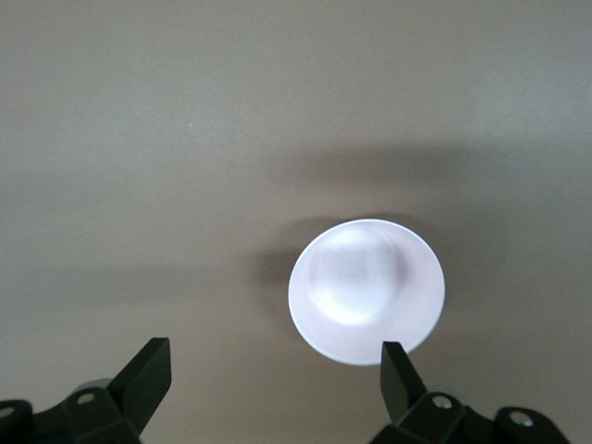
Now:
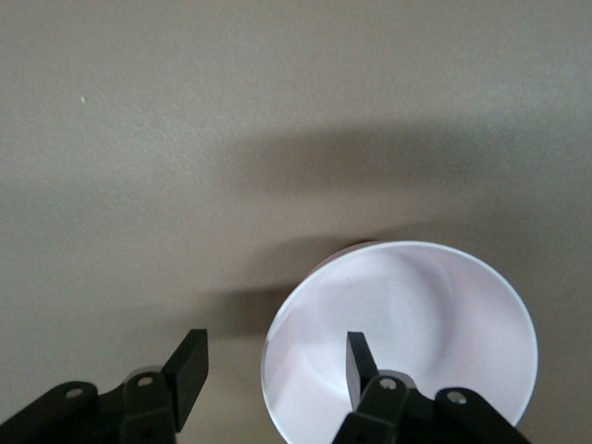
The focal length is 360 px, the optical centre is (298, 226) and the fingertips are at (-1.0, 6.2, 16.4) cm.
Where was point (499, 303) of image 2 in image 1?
[429, 267]
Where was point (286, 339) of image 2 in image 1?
[300, 277]
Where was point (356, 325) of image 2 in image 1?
[345, 274]
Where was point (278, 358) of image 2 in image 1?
[296, 290]
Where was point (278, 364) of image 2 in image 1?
[296, 294]
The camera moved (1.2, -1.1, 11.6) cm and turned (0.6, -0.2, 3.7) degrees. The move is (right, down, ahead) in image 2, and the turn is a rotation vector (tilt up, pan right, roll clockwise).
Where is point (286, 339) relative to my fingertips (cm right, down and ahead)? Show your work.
Same point in image 1: (300, 277)
Lens distortion: small
With the camera's turn undone = (300, 277) rotated by (-0.6, 0.2, -3.7) degrees = (305, 281)
Disparity in y = 281 - 339 = -58 px
Pixels from centre = 281 - 226 = 55 px
Depth = (focal length * move down - pixels from centre * move ahead) / disparity = (360 * (-1.1) - 55 * 11.6) / (-58) = (-396 - 638) / (-58) = -1034 / (-58) = 17.8 cm
Right of the camera = (x - centre x) * depth / focal length = (286 - 298) * 17.8 / 360 = -0.6 cm
Down from the camera = (y - centre y) * depth / focal length = (339 - 226) * 17.8 / 360 = 5.6 cm
From the fingertips = (right, down, depth) - fingertips = (-0.6, 5.6, 17.8) - (-1.0, 6.2, 16.4) = (0.4, -0.6, 1.4) cm
Would closing now pinch that exact spot? maybe
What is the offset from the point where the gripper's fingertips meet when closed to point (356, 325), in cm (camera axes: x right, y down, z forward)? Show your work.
Same point in image 1: (345, 274)
Lens distortion: small
With the camera's turn undone = (345, 274) rotated by (-0.6, 0.2, -3.7) degrees = (349, 275)
Disparity in y = 275 - 325 = -50 px
Pixels from centre = 275 - 226 = 49 px
Depth = (focal length * move down - pixels from centre * move ahead) / disparity = (360 * (-1.1) - 49 * 11.6) / (-50) = (-396 - 568.4) / (-50) = -964.4 / (-50) = 19.3 cm
Right of the camera = (x - centre x) * depth / focal length = (356 - 298) * 19.3 / 360 = 3.1 cm
Down from the camera = (y - centre y) * depth / focal length = (325 - 226) * 19.3 / 360 = 5.3 cm
From the fingertips = (right, down, depth) - fingertips = (3.1, 5.3, 19.3) - (-1.0, 6.2, 16.4) = (4.1, -0.9, 2.9) cm
Would closing now pinch that exact spot? no
